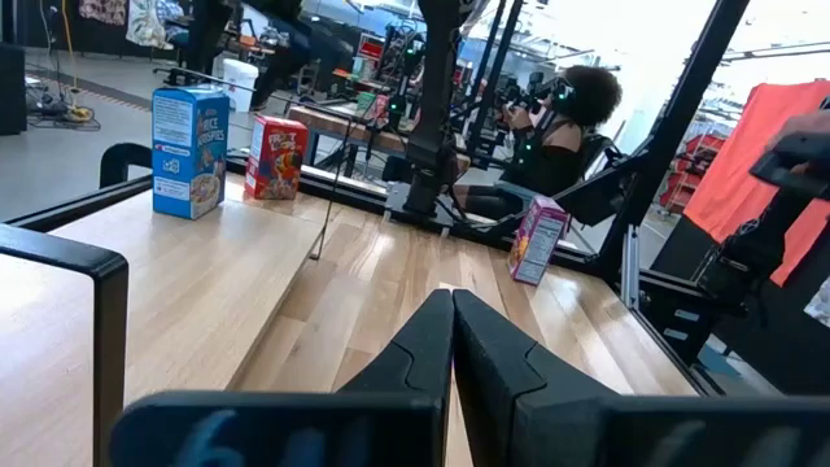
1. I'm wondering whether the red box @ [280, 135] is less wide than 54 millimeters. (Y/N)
N
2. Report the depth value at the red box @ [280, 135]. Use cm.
64.0 centimeters
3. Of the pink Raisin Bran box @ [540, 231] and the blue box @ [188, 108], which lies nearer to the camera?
The blue box
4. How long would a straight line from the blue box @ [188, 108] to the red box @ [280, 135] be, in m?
0.254 meters
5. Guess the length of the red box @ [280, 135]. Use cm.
12.5 centimeters
